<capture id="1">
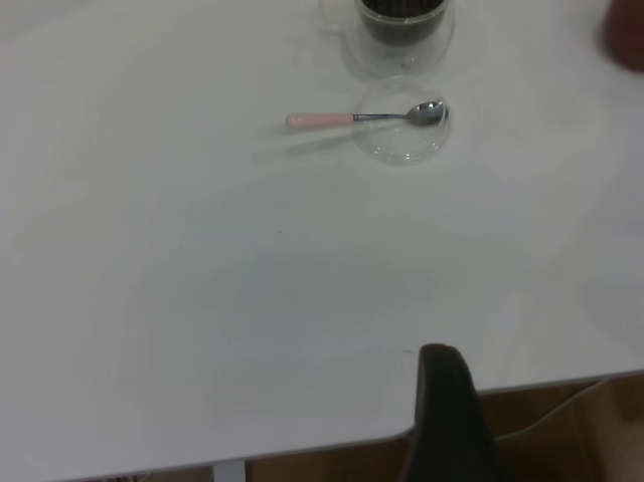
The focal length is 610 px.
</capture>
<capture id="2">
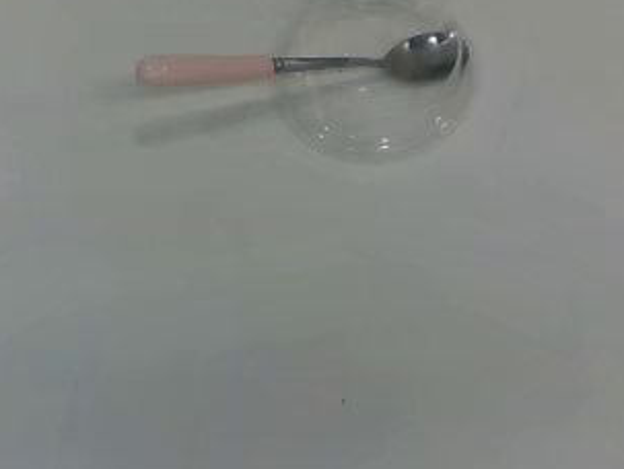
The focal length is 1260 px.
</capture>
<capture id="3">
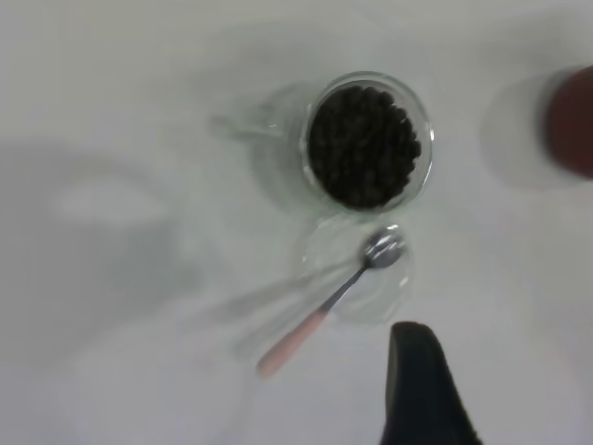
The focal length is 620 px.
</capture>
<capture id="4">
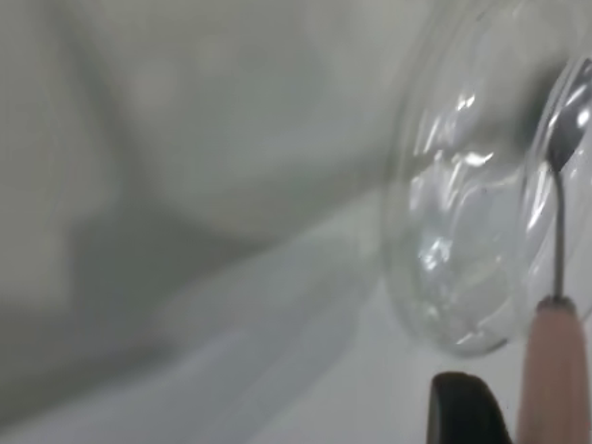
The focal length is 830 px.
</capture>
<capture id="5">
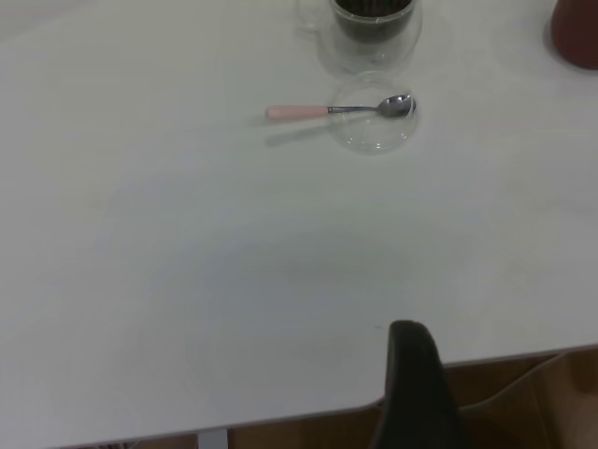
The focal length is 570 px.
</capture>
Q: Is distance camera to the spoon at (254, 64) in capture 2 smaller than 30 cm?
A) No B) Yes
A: A) No
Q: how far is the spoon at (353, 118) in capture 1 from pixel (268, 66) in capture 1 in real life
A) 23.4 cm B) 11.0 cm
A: B) 11.0 cm
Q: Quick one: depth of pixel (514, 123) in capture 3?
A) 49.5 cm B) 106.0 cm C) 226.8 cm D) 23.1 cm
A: A) 49.5 cm
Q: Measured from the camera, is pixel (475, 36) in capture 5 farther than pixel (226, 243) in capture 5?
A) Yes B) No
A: A) Yes
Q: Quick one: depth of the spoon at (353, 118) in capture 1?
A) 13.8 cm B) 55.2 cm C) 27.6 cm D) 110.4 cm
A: B) 55.2 cm
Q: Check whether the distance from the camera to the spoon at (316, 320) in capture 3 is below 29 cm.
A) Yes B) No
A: B) No
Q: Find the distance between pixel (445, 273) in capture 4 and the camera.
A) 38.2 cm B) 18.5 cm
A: B) 18.5 cm
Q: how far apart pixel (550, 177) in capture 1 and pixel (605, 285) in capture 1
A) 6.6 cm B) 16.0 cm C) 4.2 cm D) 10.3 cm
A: D) 10.3 cm
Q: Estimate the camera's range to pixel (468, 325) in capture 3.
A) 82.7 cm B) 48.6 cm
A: B) 48.6 cm
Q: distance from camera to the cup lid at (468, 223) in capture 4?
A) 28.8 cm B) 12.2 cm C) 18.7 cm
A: C) 18.7 cm
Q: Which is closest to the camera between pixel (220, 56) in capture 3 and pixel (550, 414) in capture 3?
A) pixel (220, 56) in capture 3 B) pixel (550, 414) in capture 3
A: A) pixel (220, 56) in capture 3
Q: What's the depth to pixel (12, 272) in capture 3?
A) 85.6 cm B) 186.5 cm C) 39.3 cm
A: C) 39.3 cm
